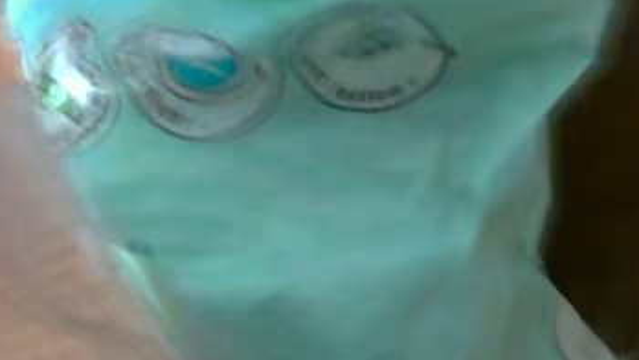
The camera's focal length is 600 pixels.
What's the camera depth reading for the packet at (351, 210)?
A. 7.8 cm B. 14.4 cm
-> A. 7.8 cm
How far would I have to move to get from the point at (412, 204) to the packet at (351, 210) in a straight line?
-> 0.8 cm.
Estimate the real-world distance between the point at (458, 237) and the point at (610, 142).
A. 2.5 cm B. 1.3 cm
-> A. 2.5 cm
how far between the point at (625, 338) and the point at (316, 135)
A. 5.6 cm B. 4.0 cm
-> A. 5.6 cm
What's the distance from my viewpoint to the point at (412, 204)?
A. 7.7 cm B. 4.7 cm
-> A. 7.7 cm
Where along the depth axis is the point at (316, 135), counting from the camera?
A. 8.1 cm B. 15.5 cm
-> A. 8.1 cm
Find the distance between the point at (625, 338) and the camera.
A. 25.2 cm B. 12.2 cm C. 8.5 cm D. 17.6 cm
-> C. 8.5 cm
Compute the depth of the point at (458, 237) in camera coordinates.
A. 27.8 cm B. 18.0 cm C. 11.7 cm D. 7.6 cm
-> D. 7.6 cm
